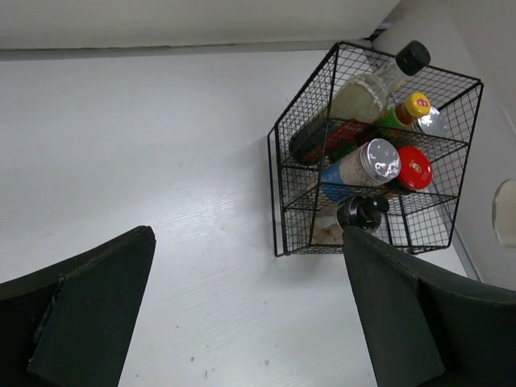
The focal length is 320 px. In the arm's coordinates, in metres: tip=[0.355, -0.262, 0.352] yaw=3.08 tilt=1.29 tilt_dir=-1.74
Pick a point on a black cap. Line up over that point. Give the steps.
Black cap: at (413, 58)
Spot straight below the gripper: (173, 293)
Gap right in the image ≈ 0.195 m
Gap up in the image ≈ 0.219 m
Image right, in the arm's axes = (cos(yaw), sin(yaw)) = (cos(3.08), sin(3.08)) = (-0.998, 0.062)
Image up, in the arm's axes = (-sin(yaw), cos(yaw)) = (-0.062, -0.998)
Move = gap right × image right + gap up × image up = 0.195 × (-0.998, 0.062) + 0.219 × (-0.062, -0.998) = (-0.208, -0.206) m
Goal = tip + move = (0.355, -0.262) + (-0.208, -0.206) = (0.147, -0.468) m
Distance to move = √((-0.208)² + (-0.206)²) = 0.293 m
Lined up before moving (within 0.02 m)? 0.293 ≥ 0.02, so no
